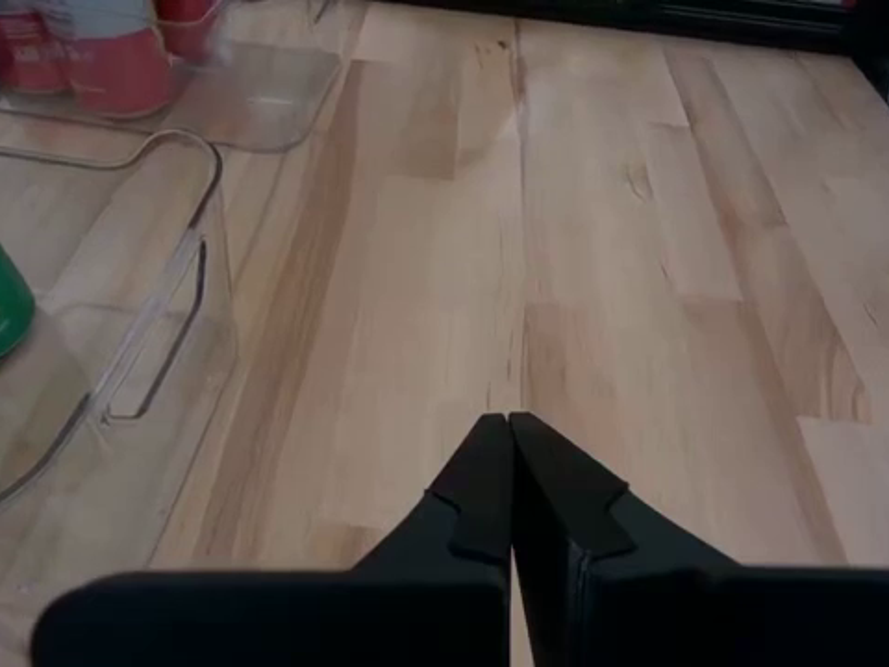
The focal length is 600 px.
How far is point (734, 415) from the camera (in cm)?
30.6
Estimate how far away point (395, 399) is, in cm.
29.5
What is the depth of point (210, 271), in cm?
33.7
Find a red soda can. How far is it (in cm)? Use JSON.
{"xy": [102, 30], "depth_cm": 36.8}
